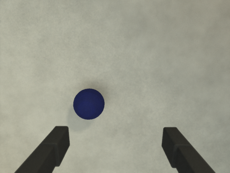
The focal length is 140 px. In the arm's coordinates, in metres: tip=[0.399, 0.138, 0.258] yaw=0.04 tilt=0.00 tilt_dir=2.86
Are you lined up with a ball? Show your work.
Ball: at (88, 103)
Where the gripper would land: (116, 85)
Gap right in the picture ≈ -0.044 m
Gap up in the picture ≈ -0.017 m
Picture right, in the arm's axes = (cos(yaw), sin(yaw)) = (cos(0.04), sin(0.04)) = (0.999, 0.040)
Picture up, in the arm's axes = (-sin(yaw), cos(yaw)) = (-0.040, 0.999)
Move = gap right × picture right + gap up × picture up = -0.044 × (0.999, 0.040) + (-0.017) × (-0.040, 0.999) = (-0.043, -0.019) m
Goal = tip + move = (0.399, 0.138) + (-0.043, -0.019) = (0.356, 0.119) m
Length of the move = √((-0.043)² + (-0.019)²) = 0.047 m
Lined up (within 0.02 m)? 0.047 ≥ 0.02, so no
